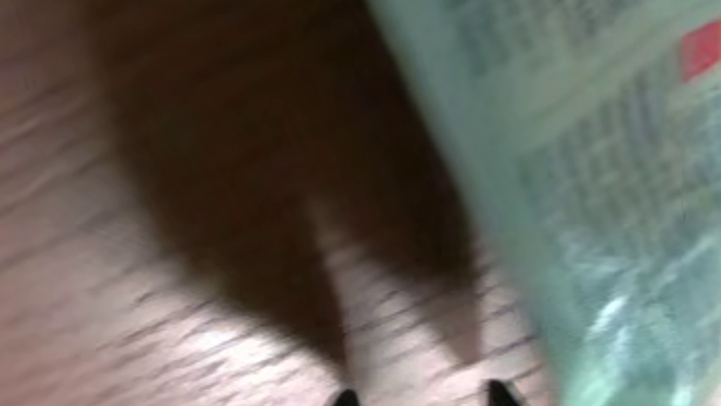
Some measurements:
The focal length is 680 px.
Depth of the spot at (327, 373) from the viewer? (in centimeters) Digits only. 10.2
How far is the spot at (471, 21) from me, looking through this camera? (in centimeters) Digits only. 8.1
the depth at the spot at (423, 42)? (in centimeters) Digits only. 8.2
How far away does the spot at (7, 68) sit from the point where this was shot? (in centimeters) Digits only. 8.2
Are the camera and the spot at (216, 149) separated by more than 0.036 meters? Yep
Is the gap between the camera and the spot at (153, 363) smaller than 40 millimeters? Nope
